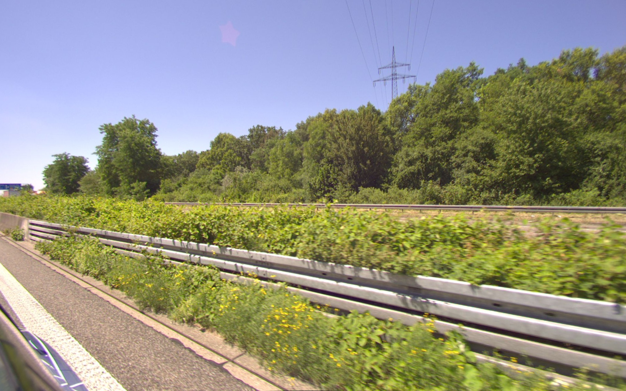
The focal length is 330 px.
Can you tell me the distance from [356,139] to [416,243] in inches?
1044

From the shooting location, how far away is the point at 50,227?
10.0 meters

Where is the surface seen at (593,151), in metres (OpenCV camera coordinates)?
(18.06, -2.63, 20.61)

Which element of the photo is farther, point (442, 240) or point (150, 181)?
point (150, 181)

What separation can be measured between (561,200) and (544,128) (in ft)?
15.3

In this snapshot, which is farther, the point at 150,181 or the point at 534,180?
the point at 150,181

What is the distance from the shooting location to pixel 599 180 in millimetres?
19100

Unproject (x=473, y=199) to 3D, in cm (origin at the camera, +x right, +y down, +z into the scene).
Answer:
(1151, 38, 2263)

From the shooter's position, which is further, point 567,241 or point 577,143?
point 577,143

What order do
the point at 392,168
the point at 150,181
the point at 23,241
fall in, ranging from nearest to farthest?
the point at 23,241 → the point at 392,168 → the point at 150,181

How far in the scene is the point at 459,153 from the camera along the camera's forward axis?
85.5ft

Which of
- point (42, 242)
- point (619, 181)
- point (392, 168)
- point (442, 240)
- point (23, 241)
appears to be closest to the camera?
point (442, 240)

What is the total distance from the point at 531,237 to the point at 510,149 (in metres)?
20.1

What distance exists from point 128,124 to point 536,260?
81917 mm

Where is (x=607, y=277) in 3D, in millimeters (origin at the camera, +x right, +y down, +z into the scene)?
(2101, 570, 2284)

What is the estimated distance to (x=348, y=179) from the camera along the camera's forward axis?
30297 millimetres

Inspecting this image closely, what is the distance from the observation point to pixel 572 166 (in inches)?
804

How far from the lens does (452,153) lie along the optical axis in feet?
86.8

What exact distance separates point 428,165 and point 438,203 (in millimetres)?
3803

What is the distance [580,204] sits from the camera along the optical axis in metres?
18.5

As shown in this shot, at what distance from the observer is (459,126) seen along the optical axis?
29674mm

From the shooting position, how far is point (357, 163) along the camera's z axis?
30200 mm

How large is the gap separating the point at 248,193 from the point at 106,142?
1976 inches
